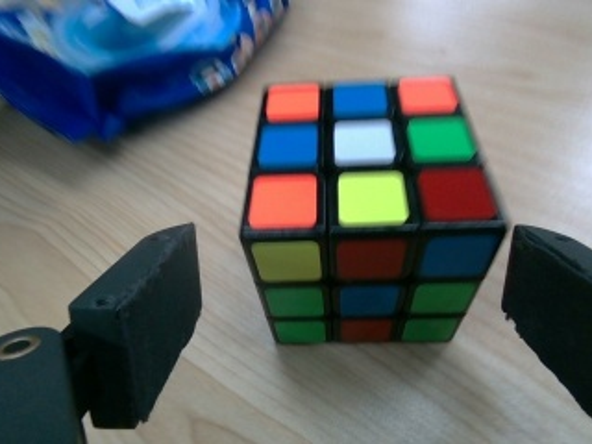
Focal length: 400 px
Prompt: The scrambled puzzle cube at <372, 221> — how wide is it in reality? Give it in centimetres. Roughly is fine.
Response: 5 cm.

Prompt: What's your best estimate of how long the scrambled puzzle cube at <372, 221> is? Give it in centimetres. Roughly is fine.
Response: 8 cm.

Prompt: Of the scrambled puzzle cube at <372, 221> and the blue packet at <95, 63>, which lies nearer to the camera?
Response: The scrambled puzzle cube.

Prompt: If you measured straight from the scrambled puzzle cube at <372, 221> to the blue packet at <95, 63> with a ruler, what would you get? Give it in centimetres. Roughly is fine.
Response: 19 cm.

